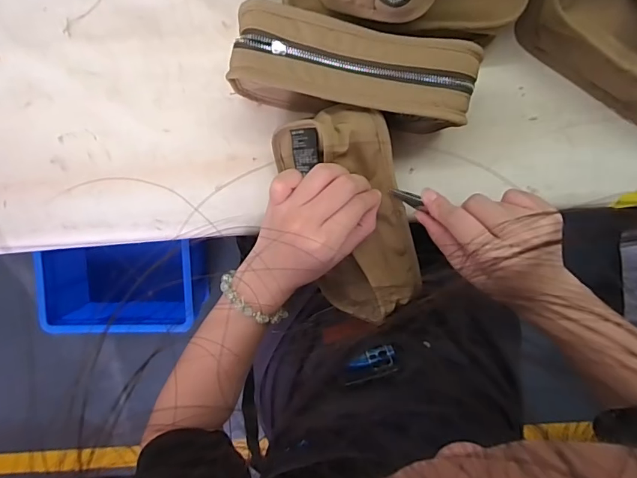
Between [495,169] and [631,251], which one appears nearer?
[495,169]

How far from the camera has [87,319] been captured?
3.299 ft

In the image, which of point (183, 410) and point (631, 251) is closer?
point (183, 410)

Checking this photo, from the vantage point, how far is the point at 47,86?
0.38 m

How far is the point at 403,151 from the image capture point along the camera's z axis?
1.264 feet

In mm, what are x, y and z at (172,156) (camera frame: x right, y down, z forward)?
(-138, -77, 389)

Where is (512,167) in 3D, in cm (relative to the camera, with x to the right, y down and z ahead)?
(17.7, -6.5, 39.6)

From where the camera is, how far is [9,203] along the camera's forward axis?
0.39 meters

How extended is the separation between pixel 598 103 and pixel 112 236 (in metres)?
0.46

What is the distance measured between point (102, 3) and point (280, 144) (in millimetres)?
209

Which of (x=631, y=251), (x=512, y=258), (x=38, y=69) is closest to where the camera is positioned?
(x=512, y=258)

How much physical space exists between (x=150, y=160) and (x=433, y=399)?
0.38m

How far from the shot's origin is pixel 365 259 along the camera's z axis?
0.36 m

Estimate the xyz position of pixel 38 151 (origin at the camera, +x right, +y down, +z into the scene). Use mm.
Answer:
(-265, -83, 385)

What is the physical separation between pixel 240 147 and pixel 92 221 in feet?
0.52

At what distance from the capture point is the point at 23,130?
38.2 centimetres

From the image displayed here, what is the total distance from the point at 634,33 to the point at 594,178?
0.385 feet

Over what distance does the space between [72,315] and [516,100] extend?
1041 mm

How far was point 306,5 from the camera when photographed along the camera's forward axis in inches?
12.80

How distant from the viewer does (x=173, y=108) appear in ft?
1.26

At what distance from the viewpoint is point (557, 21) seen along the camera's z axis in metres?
0.34

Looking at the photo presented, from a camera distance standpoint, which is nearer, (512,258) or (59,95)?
(512,258)

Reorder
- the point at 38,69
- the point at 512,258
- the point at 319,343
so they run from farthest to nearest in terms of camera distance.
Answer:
the point at 319,343 > the point at 38,69 > the point at 512,258
